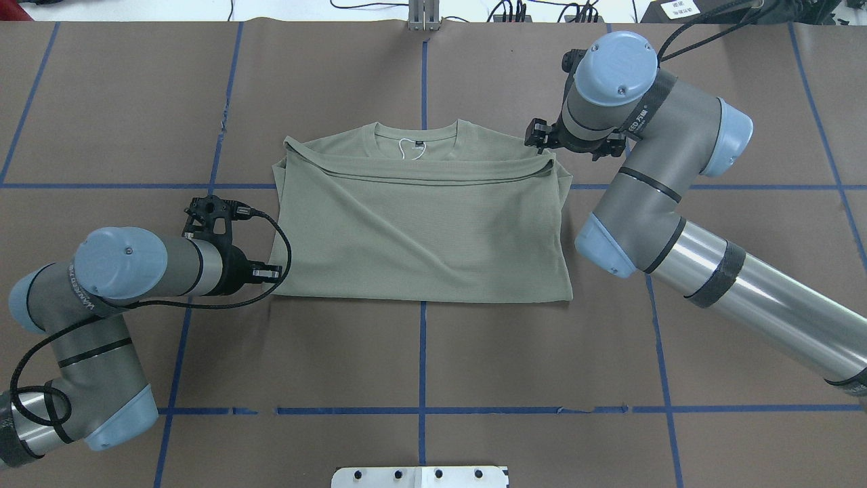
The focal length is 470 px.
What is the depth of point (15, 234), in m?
0.86
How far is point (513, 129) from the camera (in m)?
0.94
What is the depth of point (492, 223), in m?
0.86
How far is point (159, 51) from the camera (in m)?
1.01
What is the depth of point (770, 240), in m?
0.86
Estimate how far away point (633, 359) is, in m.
0.79
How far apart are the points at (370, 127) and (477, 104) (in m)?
0.23
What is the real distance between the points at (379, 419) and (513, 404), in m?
0.21
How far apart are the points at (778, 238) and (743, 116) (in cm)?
49.1
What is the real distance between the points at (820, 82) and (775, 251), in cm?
42.6
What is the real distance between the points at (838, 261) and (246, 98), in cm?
116.8
